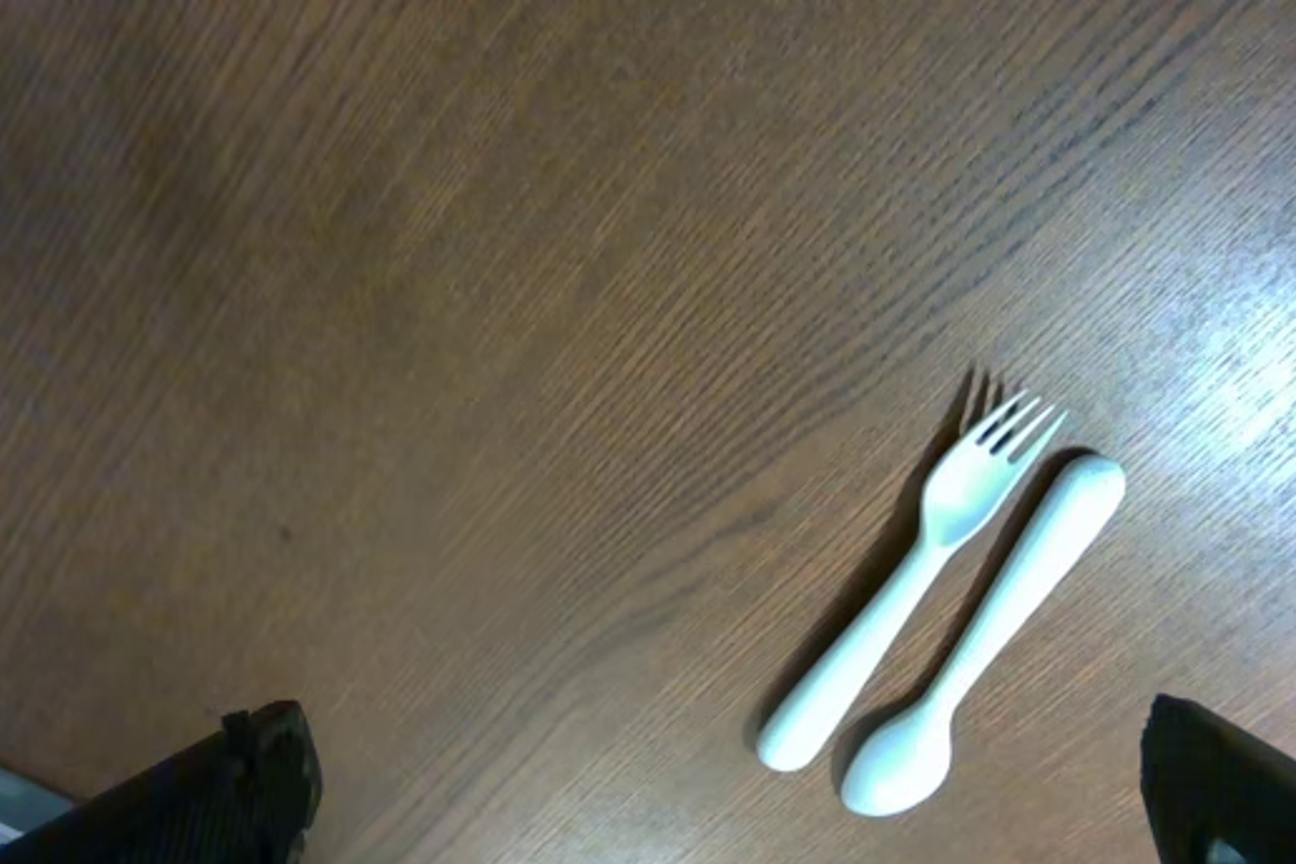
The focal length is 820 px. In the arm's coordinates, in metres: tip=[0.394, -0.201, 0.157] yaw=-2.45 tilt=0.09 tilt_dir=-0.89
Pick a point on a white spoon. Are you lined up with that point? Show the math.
White spoon: pixel (978, 639)
Spot straight below the gripper: (711, 387)
Error right in the image ≈ 0.091 m
Error up in the image ≈ -0.087 m
Image right, in the arm's axes = (cos(yaw), sin(yaw)) = (cos(-2.45), sin(-2.45)) = (-0.770, -0.638)
Image up, in the arm's axes = (-sin(yaw), cos(yaw)) = (0.638, -0.770)
Move = error right × image right + error up × image up = 0.091 × (-0.770, -0.638) + (-0.087) × (0.638, -0.770) = (-0.126, 0.009) m
Target = tip + move = (0.394, -0.201) + (-0.126, 0.009) = (0.268, -0.192) m
Length of the move = √((-0.126)² + 0.009²) = 0.126 m
Lined up (within 0.02 m)? 0.126 ≥ 0.02, so no
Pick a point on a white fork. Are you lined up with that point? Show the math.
White fork: pixel (905, 591)
Spot straight below the gripper: (711, 387)
Error right in the image ≈ 0.063 m
Error up in the image ≈ -0.067 m
Image right, in the arm's axes = (cos(yaw), sin(yaw)) = (cos(-2.45), sin(-2.45)) = (-0.770, -0.638)
Image up, in the arm's axes = (-sin(yaw), cos(yaw)) = (0.638, -0.770)
Move = error right × image right + error up × image up = 0.063 × (-0.770, -0.638) + (-0.067) × (0.638, -0.770) = (-0.091, 0.011) m
Target = tip + move = (0.394, -0.201) + (-0.091, 0.011) = (0.303, -0.190) m
Length of the move = √((-0.091)² + 0.011²) = 0.092 m
Lined up (within 0.02 m)? 0.092 ≥ 0.02, so no
